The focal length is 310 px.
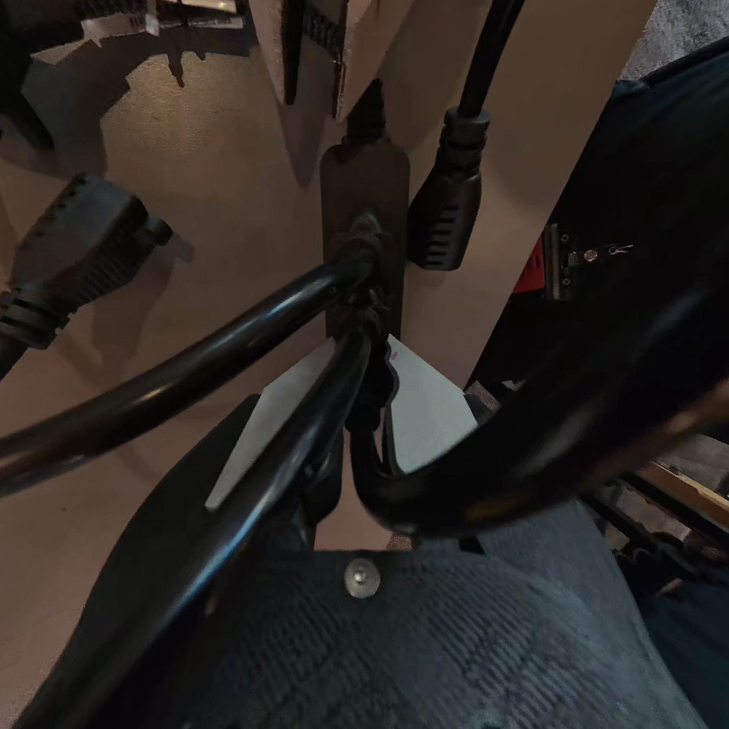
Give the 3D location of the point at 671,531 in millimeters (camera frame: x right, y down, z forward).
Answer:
(1925, 1045, 1916)

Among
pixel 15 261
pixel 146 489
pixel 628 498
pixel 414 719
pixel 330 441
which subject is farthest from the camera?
pixel 628 498

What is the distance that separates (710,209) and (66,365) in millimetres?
411

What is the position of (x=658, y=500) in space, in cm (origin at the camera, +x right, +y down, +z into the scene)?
(115.3, 53.6, 120.1)

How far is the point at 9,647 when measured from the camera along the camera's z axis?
7.48 inches

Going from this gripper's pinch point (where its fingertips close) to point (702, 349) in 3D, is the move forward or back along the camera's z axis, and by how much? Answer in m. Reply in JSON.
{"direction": "back", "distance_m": 0.119}

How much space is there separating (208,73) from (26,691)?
1.257 ft

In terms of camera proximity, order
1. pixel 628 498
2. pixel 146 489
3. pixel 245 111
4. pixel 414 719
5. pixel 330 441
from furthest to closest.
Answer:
pixel 628 498 > pixel 146 489 > pixel 245 111 > pixel 330 441 > pixel 414 719

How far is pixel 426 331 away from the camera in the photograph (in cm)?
19.8

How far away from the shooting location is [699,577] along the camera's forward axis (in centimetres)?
23.7

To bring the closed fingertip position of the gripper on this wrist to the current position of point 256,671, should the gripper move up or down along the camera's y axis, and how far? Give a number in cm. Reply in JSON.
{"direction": "down", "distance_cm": 5.6}

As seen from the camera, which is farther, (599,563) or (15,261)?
(15,261)

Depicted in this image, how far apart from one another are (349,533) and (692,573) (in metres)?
1.508

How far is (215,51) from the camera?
12.2cm

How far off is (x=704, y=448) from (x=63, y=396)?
2995 millimetres

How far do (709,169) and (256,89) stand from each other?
1.016 feet

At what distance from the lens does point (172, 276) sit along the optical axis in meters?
0.146

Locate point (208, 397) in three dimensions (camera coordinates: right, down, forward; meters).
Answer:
(-0.087, 0.018, 0.171)

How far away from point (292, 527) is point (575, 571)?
52mm

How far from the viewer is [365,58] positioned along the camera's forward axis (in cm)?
9.0

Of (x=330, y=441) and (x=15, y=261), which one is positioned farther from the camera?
(x=15, y=261)

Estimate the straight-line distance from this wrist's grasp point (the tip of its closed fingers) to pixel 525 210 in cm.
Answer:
13.1

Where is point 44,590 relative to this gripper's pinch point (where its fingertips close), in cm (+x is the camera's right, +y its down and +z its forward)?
(-19.2, 15.1, 3.1)

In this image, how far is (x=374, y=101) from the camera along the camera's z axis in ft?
0.385

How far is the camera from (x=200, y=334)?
0.159 m

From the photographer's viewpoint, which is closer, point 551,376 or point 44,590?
point 551,376

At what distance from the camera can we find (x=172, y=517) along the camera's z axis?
0.203 ft
